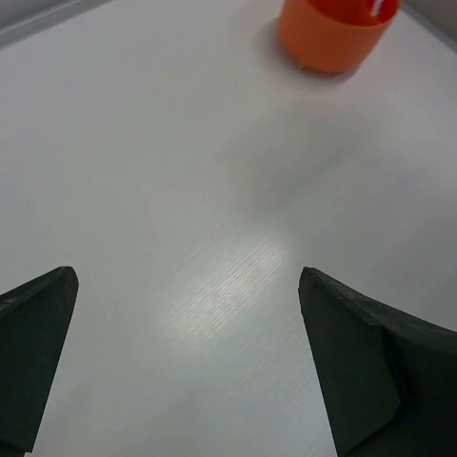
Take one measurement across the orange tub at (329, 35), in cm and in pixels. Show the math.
Physical size ~ 13.3 cm
Opposite edges: (281, 36), (381, 36)
Size in the image = 381 - 281 = 100 px
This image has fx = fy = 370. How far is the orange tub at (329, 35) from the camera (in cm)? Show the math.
Distance from the camera = focal length * physical size / size in the image = 370 * 13.3 / 100 = 49.2 cm
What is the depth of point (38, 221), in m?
0.411
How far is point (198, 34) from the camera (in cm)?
55.0
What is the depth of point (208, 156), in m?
0.470
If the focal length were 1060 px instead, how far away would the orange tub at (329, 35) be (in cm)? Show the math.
Distance from the camera = focal length * physical size / size in the image = 1060 * 13.3 / 100 = 141.0 cm
